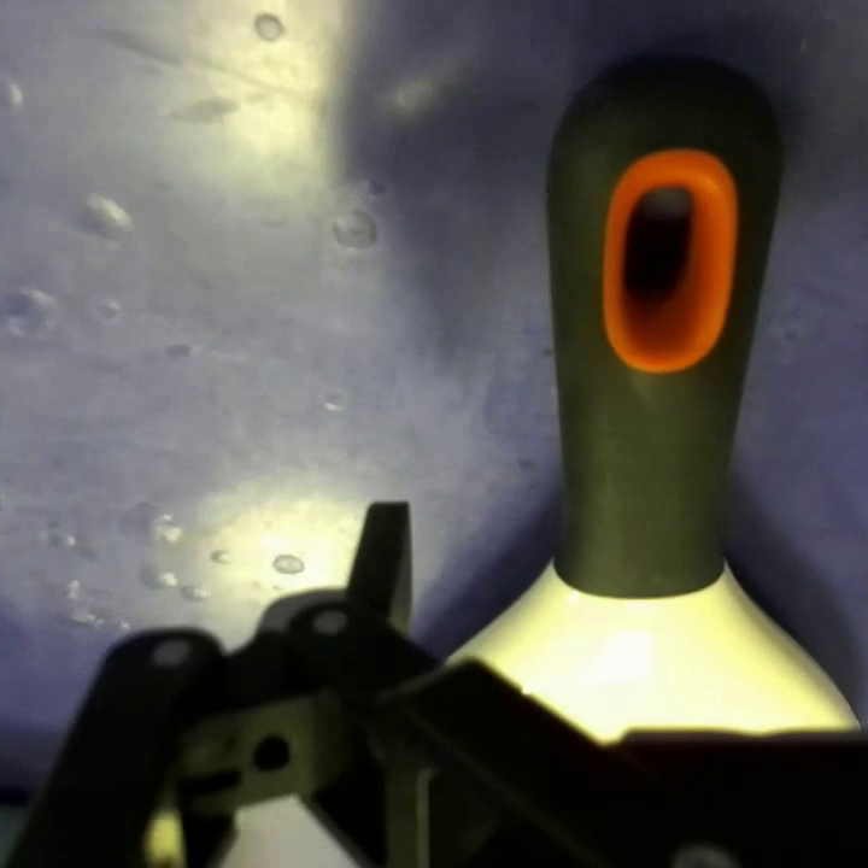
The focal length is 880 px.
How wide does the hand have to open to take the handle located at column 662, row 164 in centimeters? Approximately 3.5 cm
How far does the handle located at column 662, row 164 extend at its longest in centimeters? Approximately 10.7 cm
